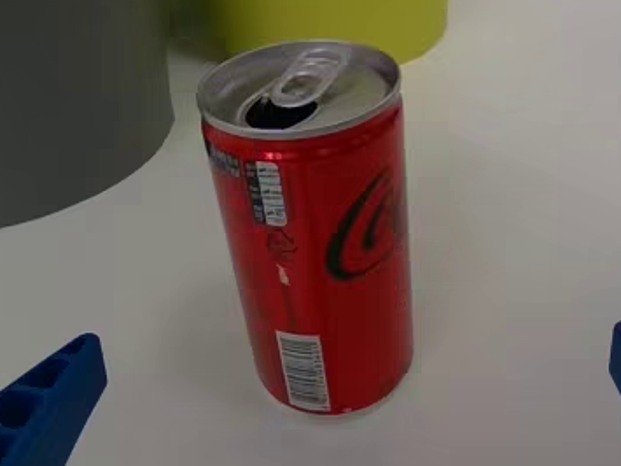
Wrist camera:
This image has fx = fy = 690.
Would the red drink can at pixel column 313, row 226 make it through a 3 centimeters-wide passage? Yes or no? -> no
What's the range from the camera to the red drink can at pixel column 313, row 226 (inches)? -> roughly 6.7 inches
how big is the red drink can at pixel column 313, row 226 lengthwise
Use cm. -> roughly 11.0 centimeters
